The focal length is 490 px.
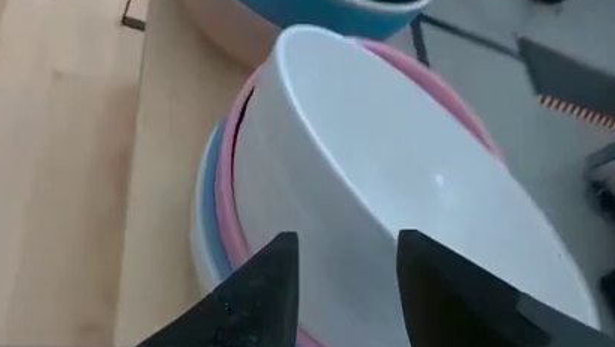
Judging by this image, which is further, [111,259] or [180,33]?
[111,259]

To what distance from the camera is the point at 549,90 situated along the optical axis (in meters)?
2.641

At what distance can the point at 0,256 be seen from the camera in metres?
0.338

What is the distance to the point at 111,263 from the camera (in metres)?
0.373

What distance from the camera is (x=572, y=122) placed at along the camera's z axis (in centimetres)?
261.7

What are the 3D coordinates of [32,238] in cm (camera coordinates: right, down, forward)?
(-20.3, 4.8, 35.2)

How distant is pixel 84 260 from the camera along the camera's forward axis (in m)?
0.364

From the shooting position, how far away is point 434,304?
0.084 m

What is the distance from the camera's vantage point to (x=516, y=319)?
6.6cm

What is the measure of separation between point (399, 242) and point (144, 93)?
221 millimetres

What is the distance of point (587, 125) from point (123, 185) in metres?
2.850

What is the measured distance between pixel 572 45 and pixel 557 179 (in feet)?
3.859

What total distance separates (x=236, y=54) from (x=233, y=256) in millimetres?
191

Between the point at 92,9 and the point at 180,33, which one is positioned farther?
the point at 92,9

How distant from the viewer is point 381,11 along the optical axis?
10.24 inches

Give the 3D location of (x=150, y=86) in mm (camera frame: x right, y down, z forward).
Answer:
(-94, -52, 287)

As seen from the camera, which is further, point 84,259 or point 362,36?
point 84,259
